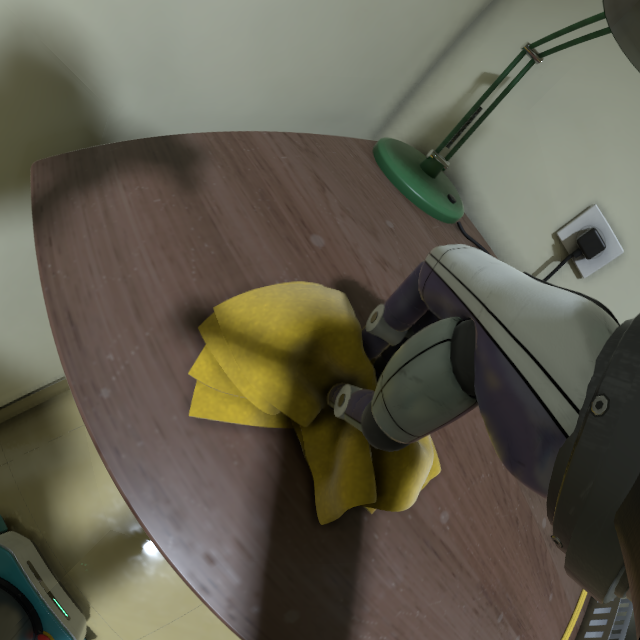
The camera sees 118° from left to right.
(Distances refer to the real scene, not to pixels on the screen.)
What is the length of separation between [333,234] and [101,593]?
100.8 centimetres

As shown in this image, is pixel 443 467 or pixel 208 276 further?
pixel 443 467

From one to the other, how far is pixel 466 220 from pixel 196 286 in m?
0.44

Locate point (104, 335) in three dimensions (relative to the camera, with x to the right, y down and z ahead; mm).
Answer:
(-115, 8, 138)

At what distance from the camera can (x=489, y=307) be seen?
0.07 m

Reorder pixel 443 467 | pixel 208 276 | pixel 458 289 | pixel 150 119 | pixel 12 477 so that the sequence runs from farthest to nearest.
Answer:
pixel 12 477 → pixel 150 119 → pixel 443 467 → pixel 208 276 → pixel 458 289

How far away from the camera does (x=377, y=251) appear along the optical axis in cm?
28.1

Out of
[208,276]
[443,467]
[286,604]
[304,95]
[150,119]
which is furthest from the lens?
[304,95]

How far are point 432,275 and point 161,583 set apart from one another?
965mm

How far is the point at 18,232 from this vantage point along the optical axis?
0.24 m

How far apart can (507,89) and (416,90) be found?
0.19 m

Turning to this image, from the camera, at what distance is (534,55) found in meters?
0.23

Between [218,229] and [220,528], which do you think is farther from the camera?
[218,229]

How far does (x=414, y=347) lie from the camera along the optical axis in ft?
0.28

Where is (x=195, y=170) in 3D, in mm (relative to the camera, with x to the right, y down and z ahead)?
(-102, -122, 219)

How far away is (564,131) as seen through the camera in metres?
0.29

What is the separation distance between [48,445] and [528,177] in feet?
3.97

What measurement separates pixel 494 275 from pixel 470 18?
556mm

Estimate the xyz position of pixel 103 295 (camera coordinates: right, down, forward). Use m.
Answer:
(-0.122, -0.014, 0.146)

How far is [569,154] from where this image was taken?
30.6cm

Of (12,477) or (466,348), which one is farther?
(12,477)

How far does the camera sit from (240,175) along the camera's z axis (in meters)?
0.24

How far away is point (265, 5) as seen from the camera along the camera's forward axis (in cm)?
19.2
